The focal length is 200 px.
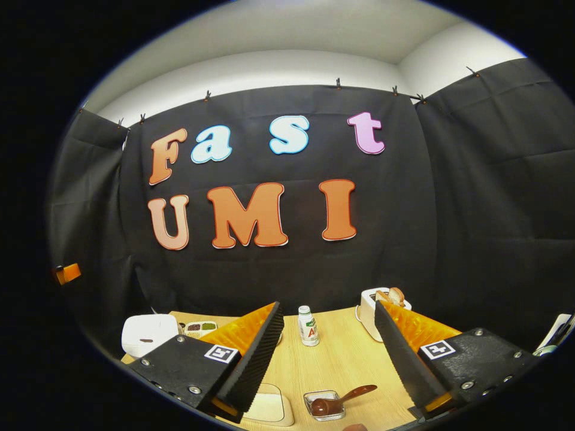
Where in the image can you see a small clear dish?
(327, 405)

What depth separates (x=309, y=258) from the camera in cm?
82.1

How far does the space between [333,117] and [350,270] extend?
0.859 meters

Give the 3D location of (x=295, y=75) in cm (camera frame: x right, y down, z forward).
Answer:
(-1.3, -106.0, 96.2)

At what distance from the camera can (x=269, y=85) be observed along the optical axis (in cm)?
93.0

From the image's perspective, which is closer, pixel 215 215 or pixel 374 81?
pixel 215 215

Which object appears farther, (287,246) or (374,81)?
(374,81)

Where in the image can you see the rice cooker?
[148, 333]

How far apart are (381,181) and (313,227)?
1.343ft

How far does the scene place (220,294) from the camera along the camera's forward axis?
2.818ft

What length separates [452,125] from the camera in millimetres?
612

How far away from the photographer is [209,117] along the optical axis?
858 mm

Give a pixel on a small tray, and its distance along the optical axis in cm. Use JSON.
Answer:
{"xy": [199, 327], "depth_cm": 66.0}

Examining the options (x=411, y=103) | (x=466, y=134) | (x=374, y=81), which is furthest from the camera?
(x=374, y=81)

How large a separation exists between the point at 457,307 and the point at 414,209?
63.2cm

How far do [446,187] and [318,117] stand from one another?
768 millimetres

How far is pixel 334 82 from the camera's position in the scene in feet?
3.156

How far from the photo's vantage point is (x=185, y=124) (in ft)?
2.840

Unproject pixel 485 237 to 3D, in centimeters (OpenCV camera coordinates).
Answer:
(80.3, 10.3, 47.1)

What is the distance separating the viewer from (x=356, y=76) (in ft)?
3.193

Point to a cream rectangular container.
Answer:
(268, 406)
